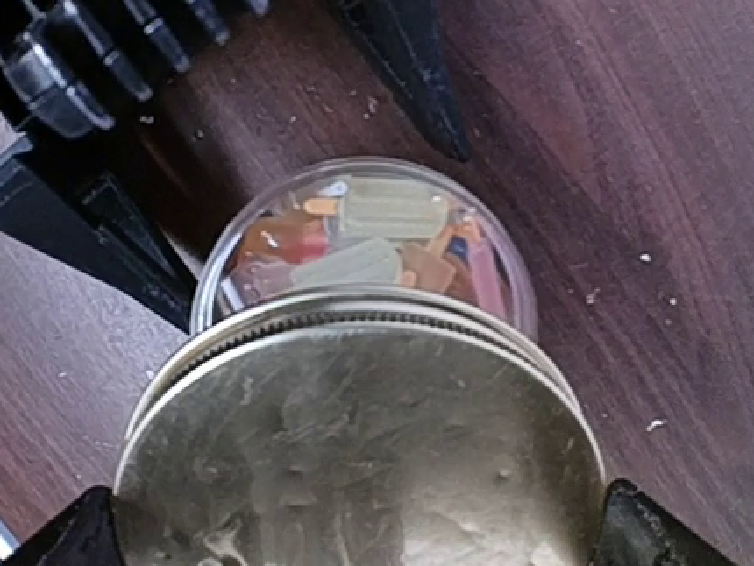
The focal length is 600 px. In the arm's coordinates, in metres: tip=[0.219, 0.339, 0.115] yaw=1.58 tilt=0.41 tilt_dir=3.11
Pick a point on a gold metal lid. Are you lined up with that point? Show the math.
Gold metal lid: pixel (363, 459)
Where the gripper would land: (360, 524)
Offset right in the picture ~ 0.000 m
Offset up in the picture ~ 0.018 m
Picture right, in the arm's axes = (cos(yaw), sin(yaw)) = (cos(1.58), sin(1.58)) = (-0.009, 1.000)
Picture up, in the arm's axes = (-sin(yaw), cos(yaw)) = (-1.000, -0.009)
Move = offset right * picture right + offset up * picture up = 0.000 * (-0.009, 1.000) + 0.018 * (-1.000, -0.009) = (-0.018, 0.000) m
Target = tip + move = (0.219, 0.339) + (-0.018, 0.000) = (0.201, 0.339) m
Distance to move = sqrt((-0.018)**2 + 0.000**2) = 0.018 m
Lined up (within 0.02 m)? 0.018 < 0.02, so yes
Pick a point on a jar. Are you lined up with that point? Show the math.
Jar: pixel (351, 219)
Where the gripper would land: (360, 524)
Offset right in the picture ~ -0.001 m
Offset up in the picture ~ 0.051 m
Picture right, in the arm's axes = (cos(yaw), sin(yaw)) = (cos(1.58), sin(1.58)) = (-0.009, 1.000)
Picture up, in the arm's axes = (-sin(yaw), cos(yaw)) = (-1.000, -0.009)
Move = offset right * picture right + offset up * picture up = -0.001 * (-0.009, 1.000) + 0.051 * (-1.000, -0.009) = (-0.051, -0.001) m
Target = tip + move = (0.219, 0.339) + (-0.051, -0.001) = (0.168, 0.338) m
Distance to move = sqrt((-0.051)**2 + (-0.001)**2) = 0.051 m
Lined up (within 0.02 m)? 0.051 >= 0.02, so no
